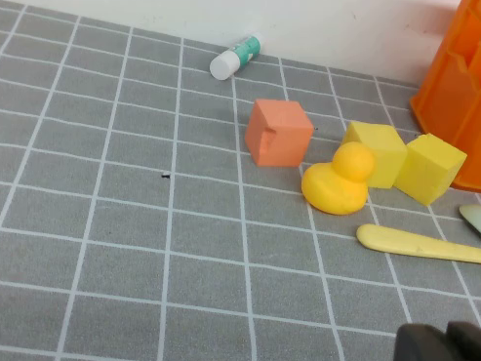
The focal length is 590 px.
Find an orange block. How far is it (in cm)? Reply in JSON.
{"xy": [279, 131], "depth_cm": 42.7}
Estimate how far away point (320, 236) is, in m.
0.400
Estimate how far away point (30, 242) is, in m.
0.343
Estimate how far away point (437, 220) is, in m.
0.440
